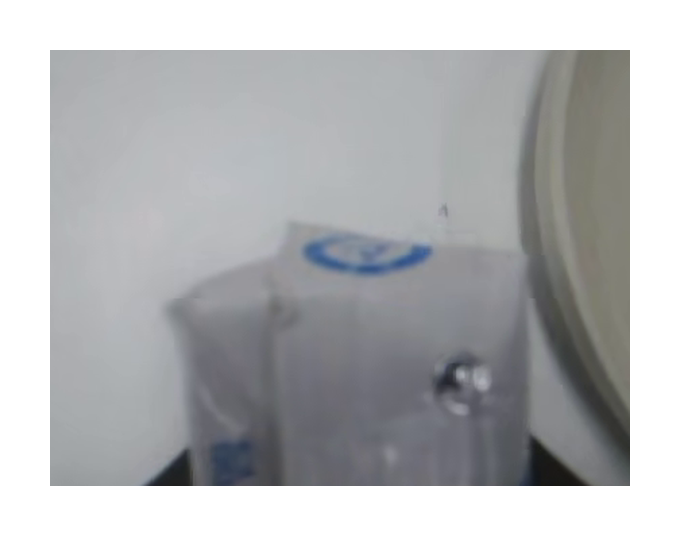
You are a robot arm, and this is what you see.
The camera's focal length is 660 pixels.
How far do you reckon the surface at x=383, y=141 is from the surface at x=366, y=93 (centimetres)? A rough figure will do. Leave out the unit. 1
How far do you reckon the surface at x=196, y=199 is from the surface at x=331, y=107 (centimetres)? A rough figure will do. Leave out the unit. 4
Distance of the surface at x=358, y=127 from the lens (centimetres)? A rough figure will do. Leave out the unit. 15
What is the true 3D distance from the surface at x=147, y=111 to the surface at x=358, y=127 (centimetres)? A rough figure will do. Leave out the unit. 5
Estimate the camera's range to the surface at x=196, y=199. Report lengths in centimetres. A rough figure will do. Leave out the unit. 14
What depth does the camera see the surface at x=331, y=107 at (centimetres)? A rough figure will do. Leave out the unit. 15
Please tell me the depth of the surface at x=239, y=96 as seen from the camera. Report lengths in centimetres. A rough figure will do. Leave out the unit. 14
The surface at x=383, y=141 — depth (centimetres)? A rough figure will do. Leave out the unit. 15
